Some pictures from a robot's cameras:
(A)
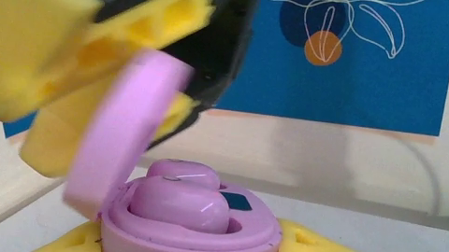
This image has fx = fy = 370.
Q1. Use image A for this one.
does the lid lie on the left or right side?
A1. left

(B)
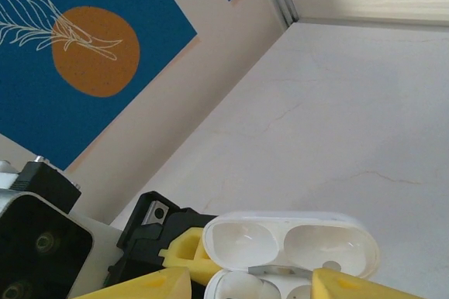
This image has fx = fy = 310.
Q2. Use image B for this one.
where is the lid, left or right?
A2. right

